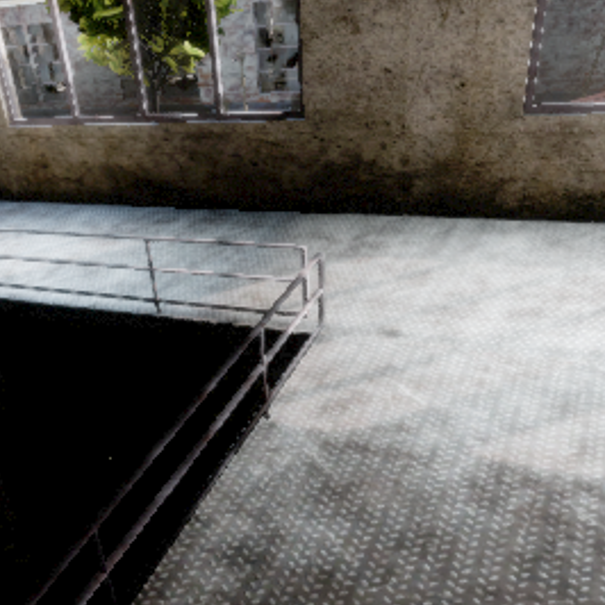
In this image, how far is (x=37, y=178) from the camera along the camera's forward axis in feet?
29.8

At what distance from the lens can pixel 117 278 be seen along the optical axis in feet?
22.6

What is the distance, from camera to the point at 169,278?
6.82 meters

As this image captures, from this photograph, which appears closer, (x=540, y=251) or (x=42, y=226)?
(x=540, y=251)

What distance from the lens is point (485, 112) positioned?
7181 mm

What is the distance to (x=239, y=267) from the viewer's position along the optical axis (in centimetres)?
694

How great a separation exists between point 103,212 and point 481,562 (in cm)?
651

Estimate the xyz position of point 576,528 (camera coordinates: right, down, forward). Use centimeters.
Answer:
(133, 115, 371)

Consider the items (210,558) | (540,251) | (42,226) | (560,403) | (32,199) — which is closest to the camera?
(210,558)

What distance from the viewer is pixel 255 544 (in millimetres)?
3638

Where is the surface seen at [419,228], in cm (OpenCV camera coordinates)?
(105, -62, 747)

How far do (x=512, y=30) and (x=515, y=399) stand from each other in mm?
3481

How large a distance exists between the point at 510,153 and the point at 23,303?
4.61 metres

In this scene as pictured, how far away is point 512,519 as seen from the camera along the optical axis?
12.4 feet

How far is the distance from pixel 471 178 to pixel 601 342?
255 cm

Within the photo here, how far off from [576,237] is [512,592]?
4305 mm

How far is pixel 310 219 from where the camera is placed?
26.0ft

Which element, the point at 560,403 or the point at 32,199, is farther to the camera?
the point at 32,199

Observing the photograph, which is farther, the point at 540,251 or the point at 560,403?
the point at 540,251

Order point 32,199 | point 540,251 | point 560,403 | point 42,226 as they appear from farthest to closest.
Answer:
point 32,199 → point 42,226 → point 540,251 → point 560,403

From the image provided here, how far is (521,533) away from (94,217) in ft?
20.9

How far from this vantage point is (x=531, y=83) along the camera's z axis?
7046mm

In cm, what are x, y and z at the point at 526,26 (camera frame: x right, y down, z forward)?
(172, -213, 682)
